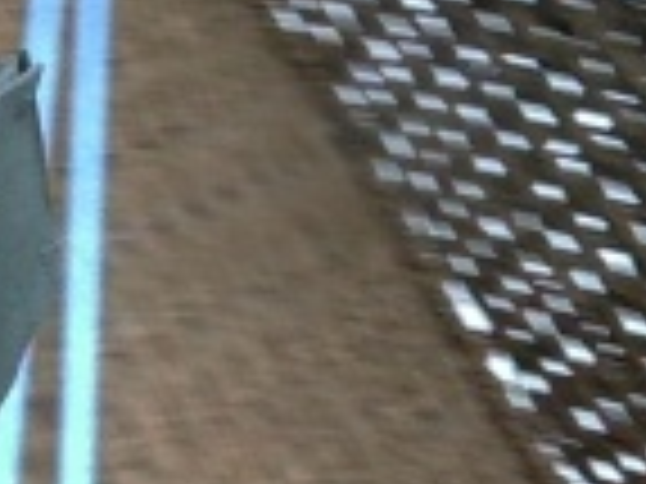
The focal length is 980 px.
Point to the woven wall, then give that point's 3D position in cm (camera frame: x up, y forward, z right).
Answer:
(530, 269), at (-0.7, 24.9, 5.3)

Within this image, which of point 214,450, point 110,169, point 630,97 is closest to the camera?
point 630,97

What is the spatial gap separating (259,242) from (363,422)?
0.056 meters

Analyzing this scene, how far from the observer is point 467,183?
0.844ft

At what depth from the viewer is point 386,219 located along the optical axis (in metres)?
0.286

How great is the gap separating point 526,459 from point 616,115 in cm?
10.1

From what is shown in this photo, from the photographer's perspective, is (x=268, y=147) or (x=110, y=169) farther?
(x=268, y=147)

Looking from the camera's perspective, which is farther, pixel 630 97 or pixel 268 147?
pixel 268 147

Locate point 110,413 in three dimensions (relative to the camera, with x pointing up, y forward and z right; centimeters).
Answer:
(-4.0, 23.1, -5.0)

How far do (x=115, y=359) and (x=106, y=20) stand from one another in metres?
0.104

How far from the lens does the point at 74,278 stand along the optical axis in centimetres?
24.3

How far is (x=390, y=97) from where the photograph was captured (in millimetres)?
272

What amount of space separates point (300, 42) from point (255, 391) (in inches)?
4.30

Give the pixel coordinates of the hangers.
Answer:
[83, 128]

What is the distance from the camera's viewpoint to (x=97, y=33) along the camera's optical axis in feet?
0.916

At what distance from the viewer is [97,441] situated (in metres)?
0.227

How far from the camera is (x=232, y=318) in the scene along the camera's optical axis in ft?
0.834

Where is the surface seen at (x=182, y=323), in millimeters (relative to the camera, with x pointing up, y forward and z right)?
(-20, 249, -35)

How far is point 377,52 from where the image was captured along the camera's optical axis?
0.884ft
